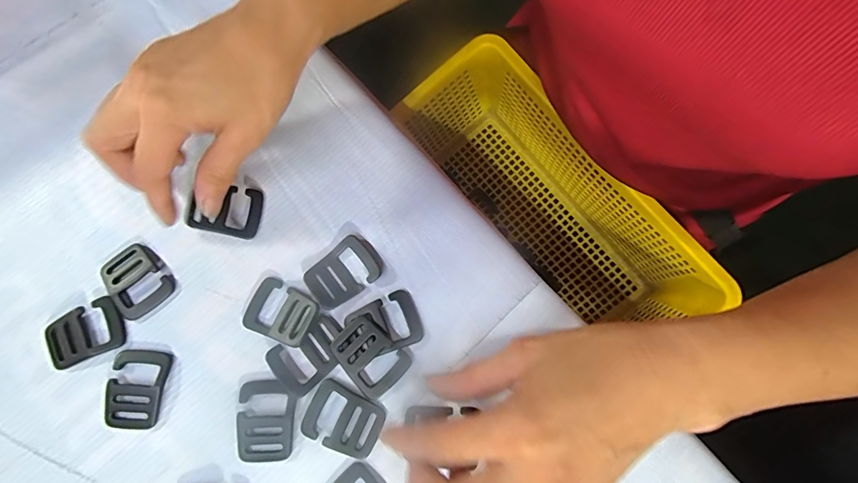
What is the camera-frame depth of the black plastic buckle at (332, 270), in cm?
26.0
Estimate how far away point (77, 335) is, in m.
0.25
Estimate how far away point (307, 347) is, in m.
0.24
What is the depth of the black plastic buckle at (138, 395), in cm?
24.2
